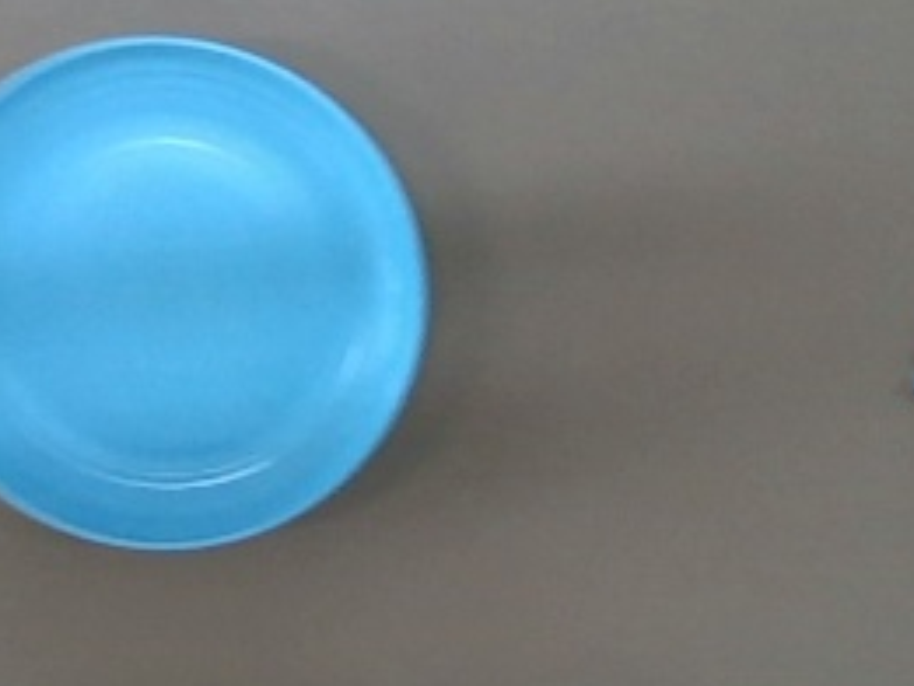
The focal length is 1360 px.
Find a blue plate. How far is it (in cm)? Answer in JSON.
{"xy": [155, 281], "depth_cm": 52.8}
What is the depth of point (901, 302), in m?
0.537
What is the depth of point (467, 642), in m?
0.564
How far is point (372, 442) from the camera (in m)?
0.517
